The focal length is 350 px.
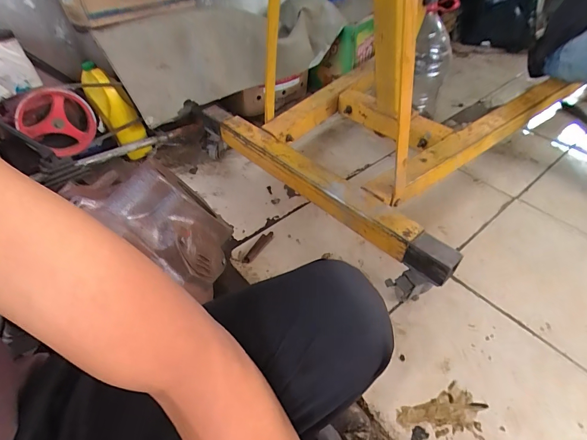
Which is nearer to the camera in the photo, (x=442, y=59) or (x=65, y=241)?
(x=65, y=241)

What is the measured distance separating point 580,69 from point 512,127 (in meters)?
0.291

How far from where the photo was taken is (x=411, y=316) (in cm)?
79.6

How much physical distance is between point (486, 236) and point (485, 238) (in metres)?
0.011

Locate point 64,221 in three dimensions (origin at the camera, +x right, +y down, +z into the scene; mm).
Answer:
(-130, 1, 197)

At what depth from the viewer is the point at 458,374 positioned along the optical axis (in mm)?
707

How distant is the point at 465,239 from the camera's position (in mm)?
987

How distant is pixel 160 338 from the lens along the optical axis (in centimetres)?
21.6

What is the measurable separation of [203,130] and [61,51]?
496 millimetres

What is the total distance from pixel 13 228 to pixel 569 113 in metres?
2.125

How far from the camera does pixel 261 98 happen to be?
52.63 inches

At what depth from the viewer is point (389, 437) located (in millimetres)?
636

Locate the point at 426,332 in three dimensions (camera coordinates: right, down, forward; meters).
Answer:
(0.298, 0.252, 0.774)

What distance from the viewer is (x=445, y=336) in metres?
0.763

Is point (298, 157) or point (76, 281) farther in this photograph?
point (298, 157)

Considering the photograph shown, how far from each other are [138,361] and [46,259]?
8.1 centimetres

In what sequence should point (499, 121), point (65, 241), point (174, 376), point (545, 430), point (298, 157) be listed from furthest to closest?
point (499, 121), point (298, 157), point (545, 430), point (174, 376), point (65, 241)

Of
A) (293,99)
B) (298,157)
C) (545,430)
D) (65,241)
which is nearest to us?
(65,241)

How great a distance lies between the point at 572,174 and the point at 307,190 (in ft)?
2.970

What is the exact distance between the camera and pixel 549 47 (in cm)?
122.7

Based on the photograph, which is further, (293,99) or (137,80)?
(293,99)

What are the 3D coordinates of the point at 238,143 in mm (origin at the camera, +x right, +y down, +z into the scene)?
(-172, -239, 1072)

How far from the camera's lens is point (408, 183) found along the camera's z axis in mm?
869
